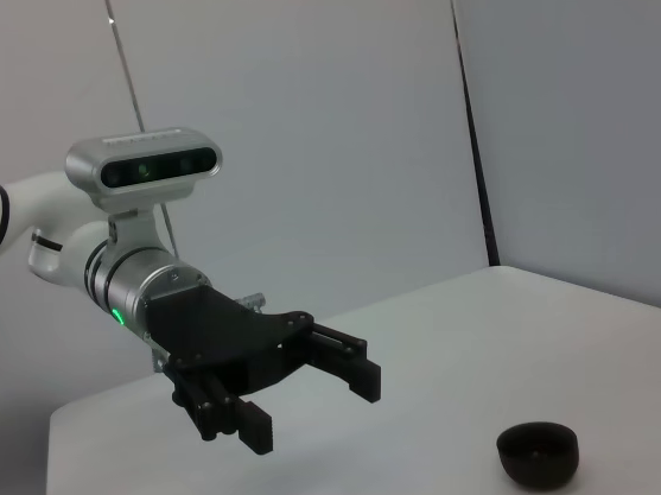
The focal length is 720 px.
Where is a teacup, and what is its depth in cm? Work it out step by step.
Location: (538, 454)
Endpoints: (537, 421), (537, 490)
Size in the image = 490 - 421 = 69 px
Actual size: about 4.7 cm
Distance from the camera = focal length * actual size / size in the image = 720 * 4.7 / 69 = 49.0 cm
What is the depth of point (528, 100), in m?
0.799
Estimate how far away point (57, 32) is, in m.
0.727
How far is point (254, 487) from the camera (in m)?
0.552
